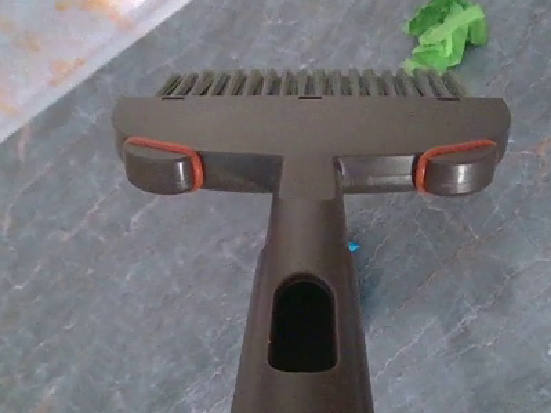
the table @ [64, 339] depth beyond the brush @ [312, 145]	9.2 inches
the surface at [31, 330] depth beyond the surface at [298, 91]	8.3 inches
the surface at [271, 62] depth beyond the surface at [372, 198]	2.6 inches
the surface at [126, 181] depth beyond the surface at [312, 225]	11.9 inches
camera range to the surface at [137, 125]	7.7 inches
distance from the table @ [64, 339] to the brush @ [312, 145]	12.4 inches
